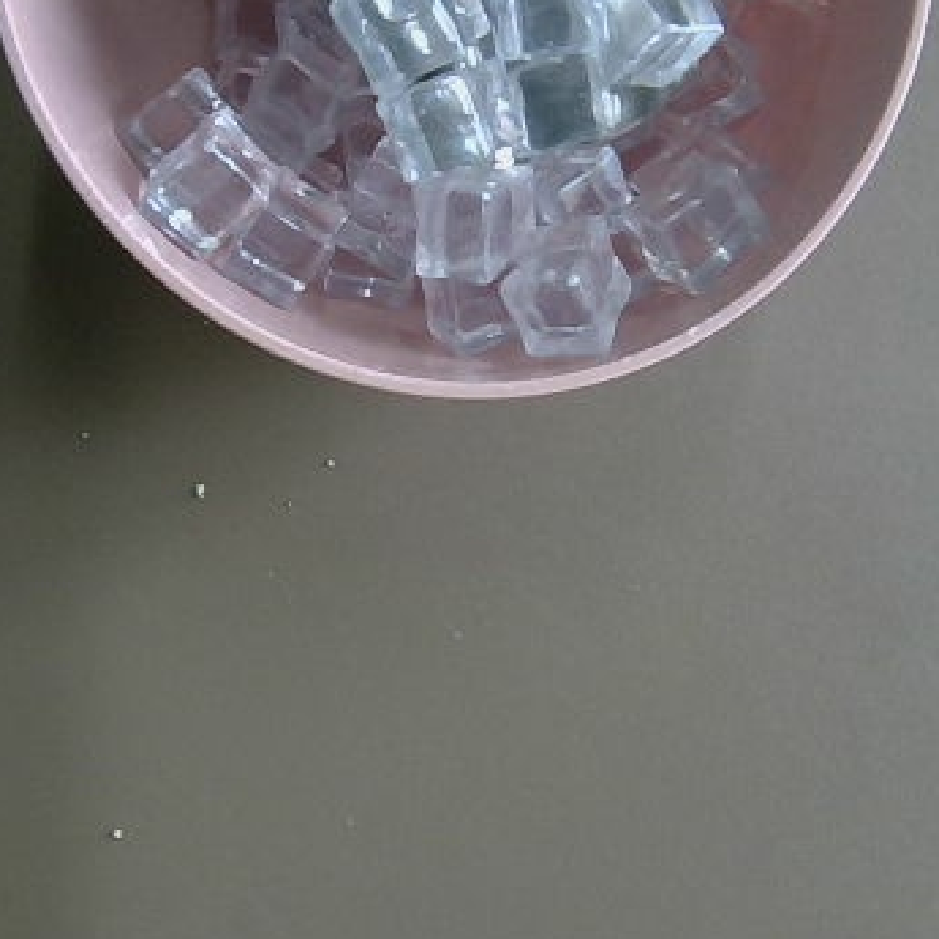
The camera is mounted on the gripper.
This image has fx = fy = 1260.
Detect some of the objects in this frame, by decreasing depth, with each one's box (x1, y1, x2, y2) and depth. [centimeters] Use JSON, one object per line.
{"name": "clear plastic ice cube", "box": [117, 68, 226, 174], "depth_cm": 29.8}
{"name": "clear plastic ice cube", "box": [218, 171, 346, 310], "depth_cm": 29.6}
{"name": "clear plastic ice cube", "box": [422, 278, 514, 357], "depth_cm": 29.5}
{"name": "clear plastic ice cube", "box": [533, 144, 634, 223], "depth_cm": 28.7}
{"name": "clear plastic ice cube", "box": [634, 152, 768, 294], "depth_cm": 28.5}
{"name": "clear plastic ice cube", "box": [139, 109, 278, 256], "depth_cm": 28.4}
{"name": "clear plastic ice cube", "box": [416, 166, 536, 283], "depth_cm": 28.4}
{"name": "clear plastic ice cube", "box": [378, 60, 523, 180], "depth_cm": 27.6}
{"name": "clear plastic ice cube", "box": [501, 218, 631, 359], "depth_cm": 27.4}

